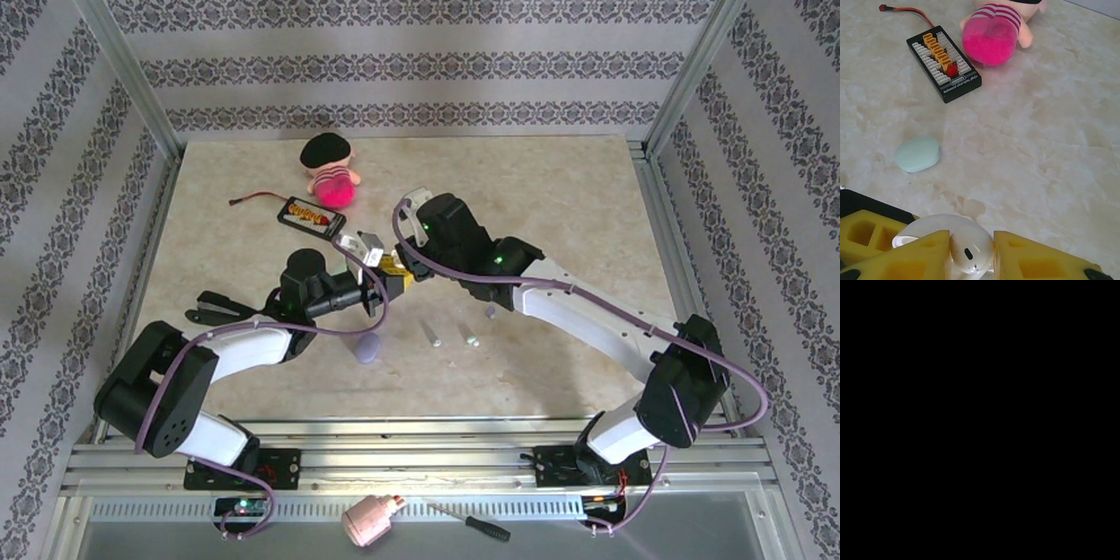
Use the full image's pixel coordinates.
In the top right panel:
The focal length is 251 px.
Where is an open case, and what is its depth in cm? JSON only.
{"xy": [923, 228], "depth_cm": 10.0}
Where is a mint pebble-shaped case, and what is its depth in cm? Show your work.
Position in the image: (917, 153)
Endpoints: (896, 162), (939, 145)
Span in the image = √((939 − 896)² + (162 − 145)²) = 46 px
Physical span ≈ 5.9 cm
Depth = focal length × physical span / span in the image = 251 × 5.9 / 46 = 32.2 cm
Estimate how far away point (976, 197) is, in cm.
32.1
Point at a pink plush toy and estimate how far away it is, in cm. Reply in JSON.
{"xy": [996, 32], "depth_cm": 35.8}
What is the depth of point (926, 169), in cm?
34.1
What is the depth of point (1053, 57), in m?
0.41
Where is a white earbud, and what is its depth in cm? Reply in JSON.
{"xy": [969, 247], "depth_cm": 9.1}
